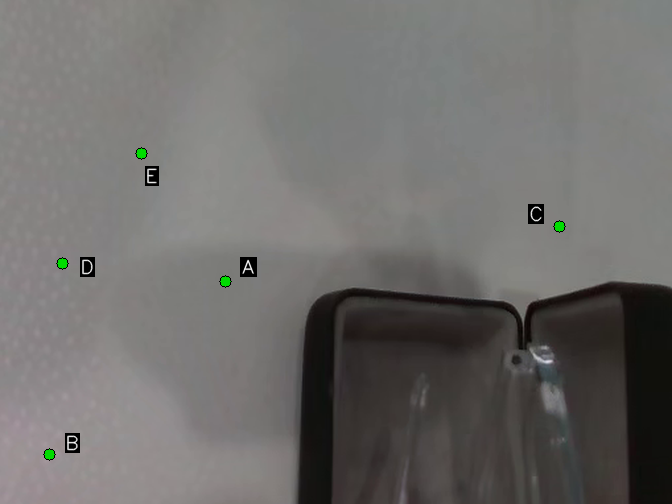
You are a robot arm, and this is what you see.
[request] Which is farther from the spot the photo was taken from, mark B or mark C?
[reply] mark C
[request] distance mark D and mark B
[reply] About 4.4 cm.
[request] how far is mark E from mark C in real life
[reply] It comes to 12.9 cm.
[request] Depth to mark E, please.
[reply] Approximately 20.2 cm.
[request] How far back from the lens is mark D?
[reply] Around 19.1 cm.
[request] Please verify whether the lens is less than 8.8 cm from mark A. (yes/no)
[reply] No
